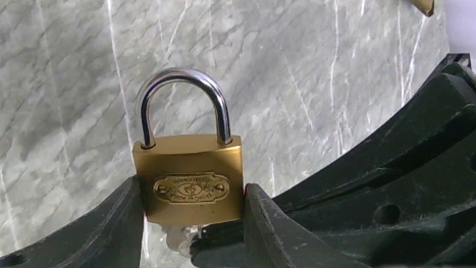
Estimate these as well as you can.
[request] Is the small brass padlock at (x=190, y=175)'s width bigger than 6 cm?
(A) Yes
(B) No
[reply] (B) No
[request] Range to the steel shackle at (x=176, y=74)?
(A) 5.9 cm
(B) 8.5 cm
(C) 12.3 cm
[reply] (C) 12.3 cm
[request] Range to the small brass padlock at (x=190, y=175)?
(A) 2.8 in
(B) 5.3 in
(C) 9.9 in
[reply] (B) 5.3 in
